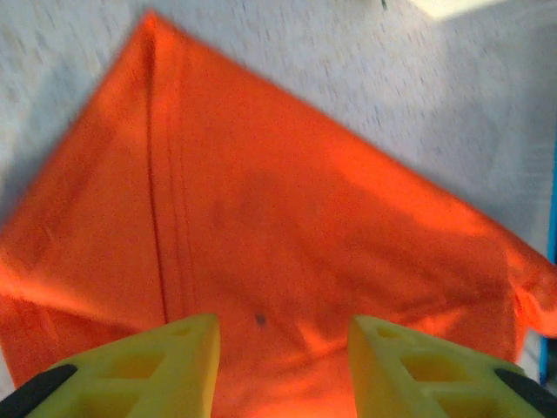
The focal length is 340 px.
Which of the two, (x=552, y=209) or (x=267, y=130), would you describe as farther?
(x=552, y=209)

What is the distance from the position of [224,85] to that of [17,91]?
0.101 metres

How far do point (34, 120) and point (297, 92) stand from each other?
0.155 m

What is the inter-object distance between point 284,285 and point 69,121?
5.93 inches

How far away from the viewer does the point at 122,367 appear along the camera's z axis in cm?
7.0

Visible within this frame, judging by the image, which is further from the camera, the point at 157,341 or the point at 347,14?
the point at 347,14

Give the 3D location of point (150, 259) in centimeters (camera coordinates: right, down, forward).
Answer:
(-6.8, 2.8, 18.1)

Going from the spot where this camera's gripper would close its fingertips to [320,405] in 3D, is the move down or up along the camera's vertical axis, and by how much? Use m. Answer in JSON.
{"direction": "down", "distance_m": 0.091}

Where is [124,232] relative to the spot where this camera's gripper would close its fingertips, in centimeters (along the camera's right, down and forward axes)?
(-8.0, -2.2, 7.9)

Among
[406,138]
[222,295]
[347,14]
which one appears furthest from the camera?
[406,138]

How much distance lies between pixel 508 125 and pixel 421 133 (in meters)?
0.217

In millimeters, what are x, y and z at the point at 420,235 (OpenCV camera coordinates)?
(126, 24, 300)

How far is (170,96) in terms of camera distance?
7.15 inches

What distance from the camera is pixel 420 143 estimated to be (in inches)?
13.09

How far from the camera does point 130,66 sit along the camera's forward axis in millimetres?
170

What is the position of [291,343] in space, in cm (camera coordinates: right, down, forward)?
(0.8, 8.3, 20.8)

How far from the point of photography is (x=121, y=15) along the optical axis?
0.544ft

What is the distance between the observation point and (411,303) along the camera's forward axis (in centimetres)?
27.5

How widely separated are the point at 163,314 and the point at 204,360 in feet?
0.375

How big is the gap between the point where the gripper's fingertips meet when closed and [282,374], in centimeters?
12.7

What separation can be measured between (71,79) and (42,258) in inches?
3.25

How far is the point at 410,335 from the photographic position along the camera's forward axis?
0.076 metres

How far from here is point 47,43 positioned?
0.490ft

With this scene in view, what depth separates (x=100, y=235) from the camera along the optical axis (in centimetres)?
16.4

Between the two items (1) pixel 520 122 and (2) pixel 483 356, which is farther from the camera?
(1) pixel 520 122

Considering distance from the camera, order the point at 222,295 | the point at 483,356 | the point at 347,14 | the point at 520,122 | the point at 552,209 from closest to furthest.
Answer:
the point at 483,356 < the point at 222,295 < the point at 347,14 < the point at 520,122 < the point at 552,209

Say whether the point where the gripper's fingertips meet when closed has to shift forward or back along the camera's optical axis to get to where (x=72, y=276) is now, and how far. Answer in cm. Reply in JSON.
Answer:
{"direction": "forward", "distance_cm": 6.2}
